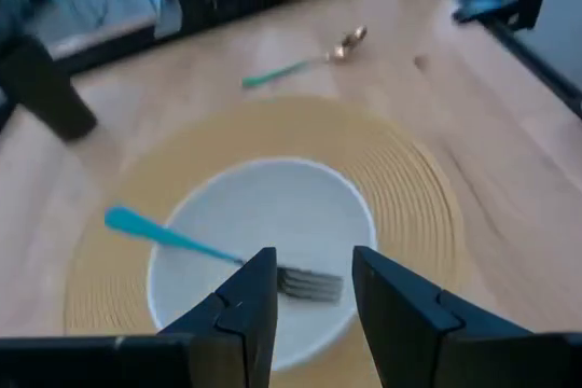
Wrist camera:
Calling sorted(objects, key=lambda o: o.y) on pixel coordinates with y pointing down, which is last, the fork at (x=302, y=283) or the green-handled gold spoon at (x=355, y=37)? the fork
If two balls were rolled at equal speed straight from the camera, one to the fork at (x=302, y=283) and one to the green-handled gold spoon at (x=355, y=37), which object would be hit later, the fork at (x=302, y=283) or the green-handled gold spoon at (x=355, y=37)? the green-handled gold spoon
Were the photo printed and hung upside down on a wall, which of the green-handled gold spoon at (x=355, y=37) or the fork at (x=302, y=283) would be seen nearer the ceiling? the fork
